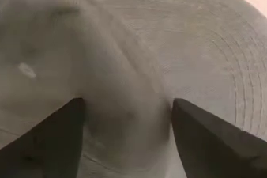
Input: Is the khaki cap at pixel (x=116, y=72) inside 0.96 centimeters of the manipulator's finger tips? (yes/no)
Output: no
